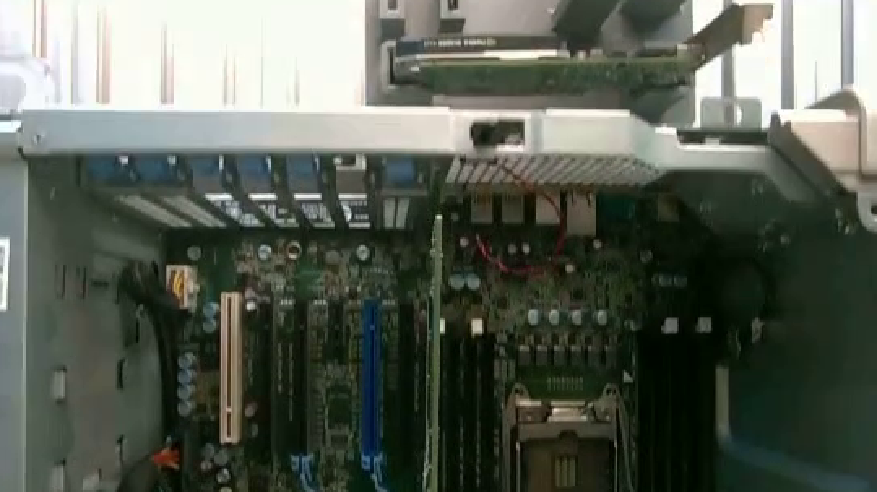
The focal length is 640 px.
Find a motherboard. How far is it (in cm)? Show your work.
Pixel: (486, 377)
Opposite edges: (181, 416), (714, 420)
Size in the image = √((714 − 181)² + (420 − 416)²) = 533 px
Physical size ≈ 31.9 cm
Distance = focal length × physical size ÷ size in the image = 640 × 31.9 ÷ 533 = 38.3 cm
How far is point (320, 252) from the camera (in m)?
0.382
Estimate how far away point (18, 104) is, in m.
0.270
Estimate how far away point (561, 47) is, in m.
0.326
